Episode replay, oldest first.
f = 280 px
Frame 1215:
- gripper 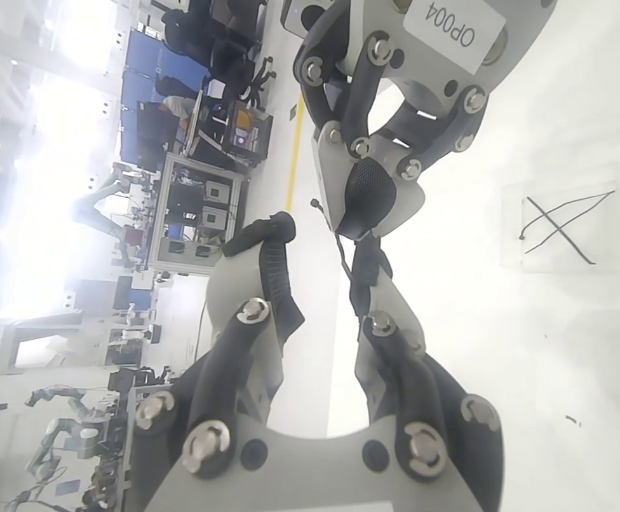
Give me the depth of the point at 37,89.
The depth is 5.41 m.
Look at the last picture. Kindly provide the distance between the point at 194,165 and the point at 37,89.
They're about 4.96 m apart.
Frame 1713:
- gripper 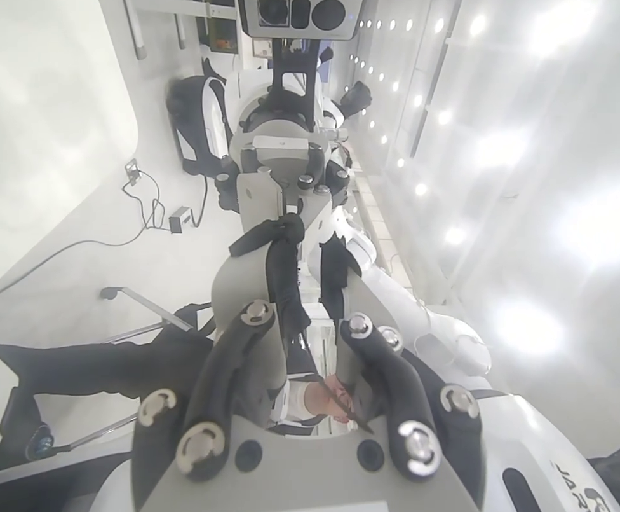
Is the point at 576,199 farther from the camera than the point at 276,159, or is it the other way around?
That would be the point at 576,199.
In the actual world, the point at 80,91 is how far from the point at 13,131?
Close to 0.11 m.
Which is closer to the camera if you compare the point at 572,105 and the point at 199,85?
The point at 199,85 sits closer.
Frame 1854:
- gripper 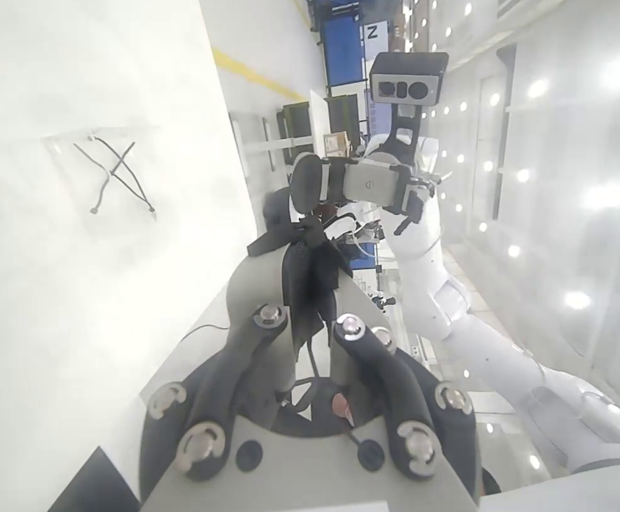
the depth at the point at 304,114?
I'd say 2.91 m.
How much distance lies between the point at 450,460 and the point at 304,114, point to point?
~3.22 m
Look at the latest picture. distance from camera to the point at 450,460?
Somewhere near 0.06 m.
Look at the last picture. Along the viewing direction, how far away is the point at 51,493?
0.22 m, roughly.
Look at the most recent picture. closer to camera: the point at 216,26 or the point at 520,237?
The point at 216,26, by the look of it.
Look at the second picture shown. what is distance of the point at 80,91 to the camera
Looks like 0.34 m.
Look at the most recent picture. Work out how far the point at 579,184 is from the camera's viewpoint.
Around 3.83 m.
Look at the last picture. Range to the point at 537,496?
It's about 0.33 m away.
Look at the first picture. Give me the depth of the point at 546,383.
0.29 m from the camera.
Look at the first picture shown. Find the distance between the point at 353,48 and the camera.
I'd say 0.10 m.
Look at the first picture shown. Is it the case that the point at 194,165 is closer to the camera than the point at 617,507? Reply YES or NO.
NO.
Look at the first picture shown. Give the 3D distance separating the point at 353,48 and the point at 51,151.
It's about 7.41 m.
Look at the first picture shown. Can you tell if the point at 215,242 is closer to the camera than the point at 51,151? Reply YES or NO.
YES.
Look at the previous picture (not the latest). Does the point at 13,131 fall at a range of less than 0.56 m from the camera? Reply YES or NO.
YES.
